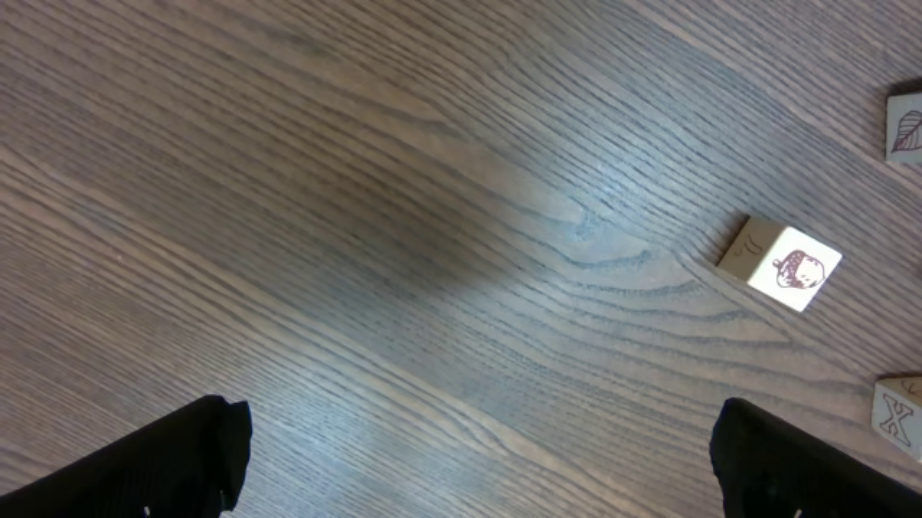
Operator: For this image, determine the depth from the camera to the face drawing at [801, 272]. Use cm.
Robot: approx. 20.6 centimeters
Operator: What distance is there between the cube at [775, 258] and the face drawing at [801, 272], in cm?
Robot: approx. 1.4 centimeters
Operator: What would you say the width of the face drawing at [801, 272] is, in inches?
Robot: approx. 0.8 inches
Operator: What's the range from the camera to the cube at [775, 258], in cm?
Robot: approx. 20.6 centimeters
